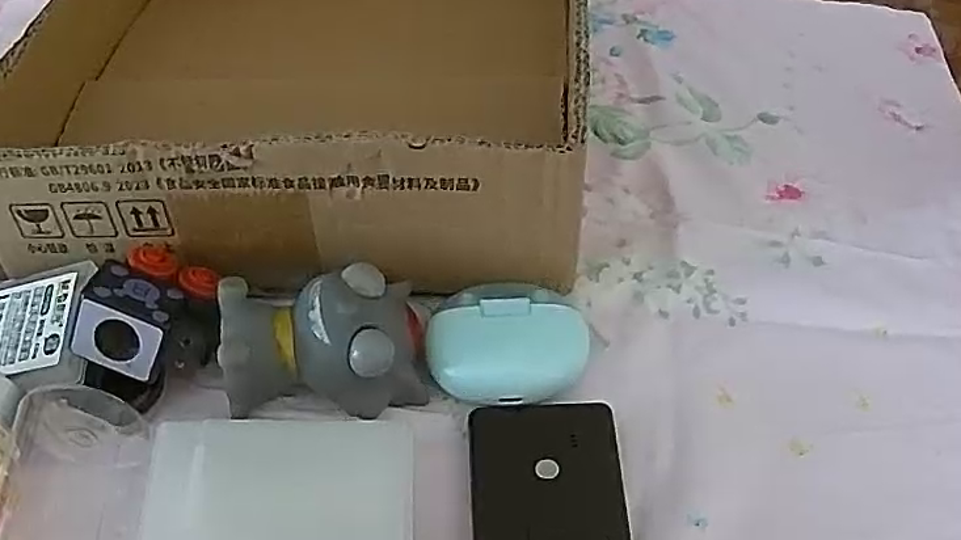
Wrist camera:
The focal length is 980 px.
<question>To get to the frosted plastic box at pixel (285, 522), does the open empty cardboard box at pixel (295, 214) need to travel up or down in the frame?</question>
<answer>Down.</answer>
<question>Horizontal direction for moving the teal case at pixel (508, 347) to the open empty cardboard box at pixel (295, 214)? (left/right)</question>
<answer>Left.</answer>
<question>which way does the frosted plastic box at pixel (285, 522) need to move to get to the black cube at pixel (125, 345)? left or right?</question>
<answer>Left.</answer>
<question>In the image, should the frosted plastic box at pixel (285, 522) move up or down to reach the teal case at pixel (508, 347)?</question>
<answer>Up.</answer>
